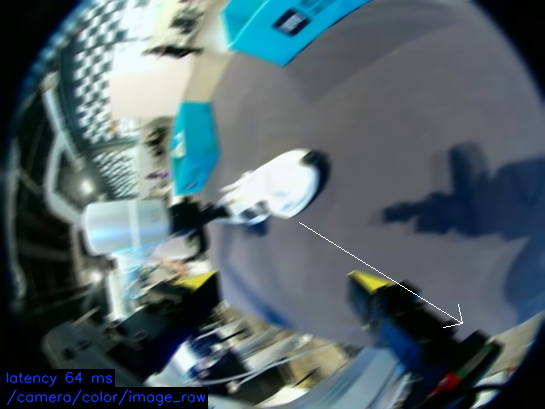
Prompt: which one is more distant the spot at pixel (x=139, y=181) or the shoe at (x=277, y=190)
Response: The spot at pixel (x=139, y=181).

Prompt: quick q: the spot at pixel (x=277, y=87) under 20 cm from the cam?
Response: No.

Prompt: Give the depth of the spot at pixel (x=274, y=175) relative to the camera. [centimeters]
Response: 30.1 cm.

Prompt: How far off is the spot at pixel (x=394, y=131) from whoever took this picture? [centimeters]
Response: 19.9 cm.

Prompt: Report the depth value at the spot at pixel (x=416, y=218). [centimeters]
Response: 19.7 cm.

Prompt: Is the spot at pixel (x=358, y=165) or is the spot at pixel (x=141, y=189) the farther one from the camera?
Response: The spot at pixel (x=141, y=189).

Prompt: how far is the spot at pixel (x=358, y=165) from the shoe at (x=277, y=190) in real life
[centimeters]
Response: 14.1 cm.

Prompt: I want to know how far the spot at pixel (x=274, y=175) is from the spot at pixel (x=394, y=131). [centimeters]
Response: 20.5 cm.

